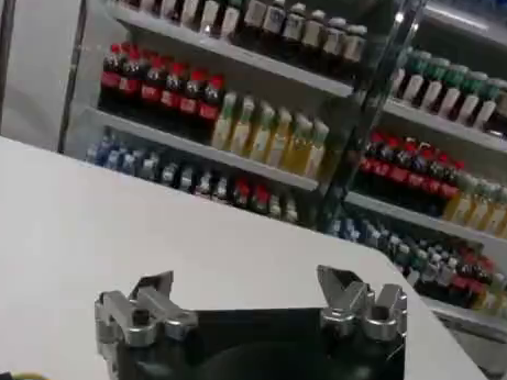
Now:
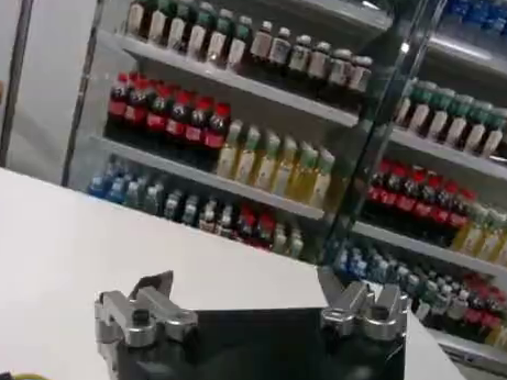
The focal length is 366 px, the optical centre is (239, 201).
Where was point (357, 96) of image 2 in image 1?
[352, 66]
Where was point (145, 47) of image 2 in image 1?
[138, 16]
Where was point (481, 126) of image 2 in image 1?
[474, 97]
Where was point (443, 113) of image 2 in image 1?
[437, 83]
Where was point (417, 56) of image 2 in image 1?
[412, 25]
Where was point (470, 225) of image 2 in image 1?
[460, 195]
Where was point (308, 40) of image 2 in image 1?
[303, 8]
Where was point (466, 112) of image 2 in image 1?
[461, 82]
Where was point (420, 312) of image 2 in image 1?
[411, 279]
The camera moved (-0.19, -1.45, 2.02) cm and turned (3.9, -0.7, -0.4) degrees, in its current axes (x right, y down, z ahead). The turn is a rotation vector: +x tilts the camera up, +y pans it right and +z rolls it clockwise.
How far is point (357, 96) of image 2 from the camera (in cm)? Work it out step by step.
In image 1: (352, 66)
Lens distortion: small
Without the rotation = (352, 66) rotated by (-3.9, 0.7, 0.4) degrees = (355, 94)
Shift in x = 355 - 357 = -2 px, too small to triangulate
Estimated depth ≈ 130.7 cm
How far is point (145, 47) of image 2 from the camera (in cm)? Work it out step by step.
In image 1: (138, 16)
Lens distortion: small
Without the rotation = (138, 16) rotated by (-3.9, 0.7, 0.4) degrees = (147, 46)
Shift in x = 147 - 145 = 2 px, too small to triangulate
Estimated depth ≈ 122.9 cm
